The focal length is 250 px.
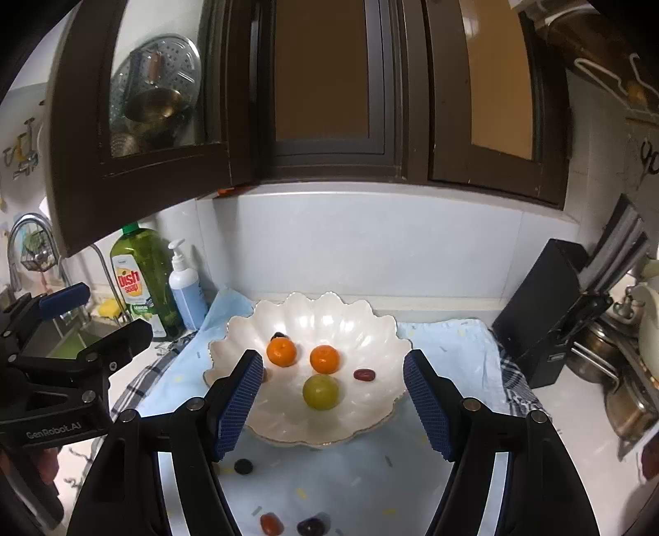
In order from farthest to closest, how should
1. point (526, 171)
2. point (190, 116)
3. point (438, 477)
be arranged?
1. point (526, 171)
2. point (190, 116)
3. point (438, 477)

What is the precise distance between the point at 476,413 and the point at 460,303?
437 mm

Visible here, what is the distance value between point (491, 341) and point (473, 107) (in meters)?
0.432

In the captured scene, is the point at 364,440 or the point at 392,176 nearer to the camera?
the point at 364,440

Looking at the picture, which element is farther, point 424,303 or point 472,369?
point 424,303

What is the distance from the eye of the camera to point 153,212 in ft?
0.774

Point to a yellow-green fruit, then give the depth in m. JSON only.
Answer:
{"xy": [320, 392], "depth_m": 0.301}

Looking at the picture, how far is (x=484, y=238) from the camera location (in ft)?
1.281

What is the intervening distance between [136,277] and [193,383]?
0.694 feet

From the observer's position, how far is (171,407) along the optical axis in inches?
11.63

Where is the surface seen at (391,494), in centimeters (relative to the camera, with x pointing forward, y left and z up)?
(20.7, -6.5, -23.5)

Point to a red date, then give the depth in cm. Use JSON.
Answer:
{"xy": [363, 374], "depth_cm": 35.1}

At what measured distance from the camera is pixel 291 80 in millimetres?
408

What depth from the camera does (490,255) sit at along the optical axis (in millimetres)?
404

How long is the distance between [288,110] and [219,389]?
21.53 inches

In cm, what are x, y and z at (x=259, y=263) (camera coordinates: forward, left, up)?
(45.1, 13.5, 3.7)

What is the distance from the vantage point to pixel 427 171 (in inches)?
16.19

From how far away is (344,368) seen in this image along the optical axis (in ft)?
1.244

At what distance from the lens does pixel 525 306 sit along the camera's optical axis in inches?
13.12

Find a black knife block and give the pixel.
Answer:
[552,305]

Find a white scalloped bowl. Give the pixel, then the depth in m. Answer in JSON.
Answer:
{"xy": [371, 326], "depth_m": 0.409}
